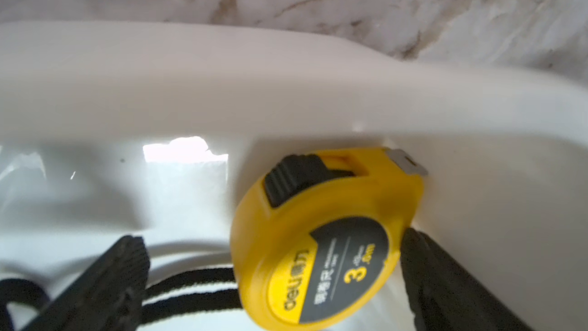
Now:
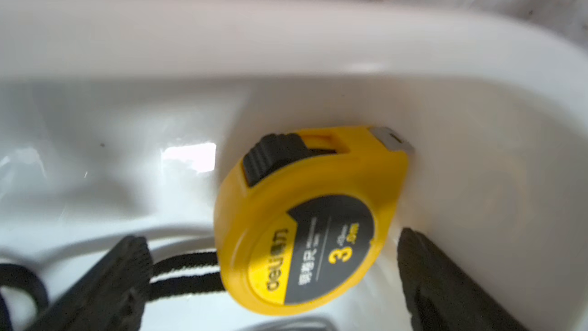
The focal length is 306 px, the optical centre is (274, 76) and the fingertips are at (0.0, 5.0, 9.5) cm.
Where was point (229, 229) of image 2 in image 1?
[250, 249]
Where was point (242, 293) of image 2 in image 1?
[260, 313]
